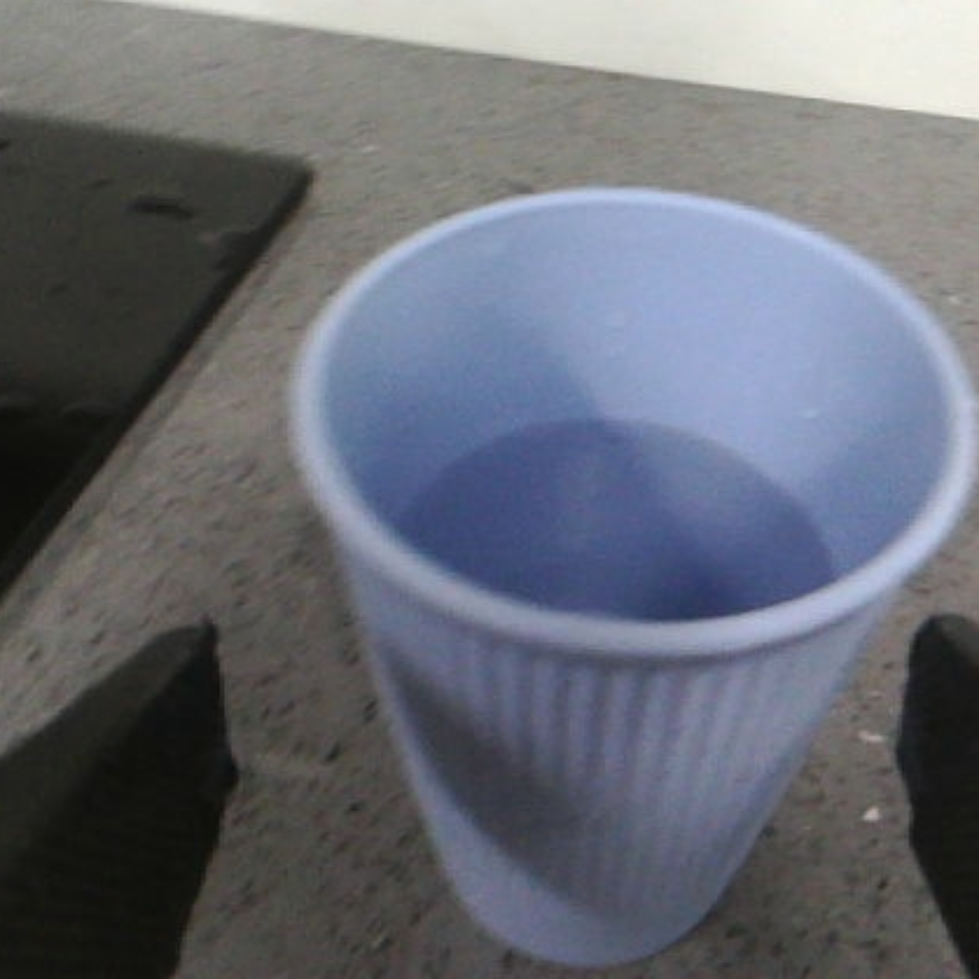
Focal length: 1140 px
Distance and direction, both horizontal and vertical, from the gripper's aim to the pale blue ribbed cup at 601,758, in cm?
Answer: right: 0.2, down: 1.4
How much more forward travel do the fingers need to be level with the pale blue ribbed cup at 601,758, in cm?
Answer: 0.9
